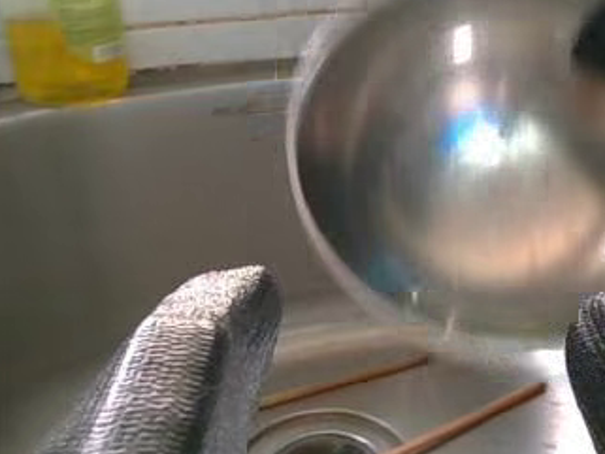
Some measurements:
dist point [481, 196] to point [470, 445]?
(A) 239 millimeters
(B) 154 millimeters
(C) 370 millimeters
A
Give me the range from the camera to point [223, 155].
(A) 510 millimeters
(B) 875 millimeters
A
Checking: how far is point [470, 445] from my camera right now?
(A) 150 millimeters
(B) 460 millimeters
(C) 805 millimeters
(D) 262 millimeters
B
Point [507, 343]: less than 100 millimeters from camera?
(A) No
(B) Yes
A
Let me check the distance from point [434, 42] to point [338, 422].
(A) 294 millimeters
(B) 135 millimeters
A
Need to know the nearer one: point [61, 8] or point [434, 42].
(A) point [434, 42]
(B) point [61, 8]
A
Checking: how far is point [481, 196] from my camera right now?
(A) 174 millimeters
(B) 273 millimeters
B
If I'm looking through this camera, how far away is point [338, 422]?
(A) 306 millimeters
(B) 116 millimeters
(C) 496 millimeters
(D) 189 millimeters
C
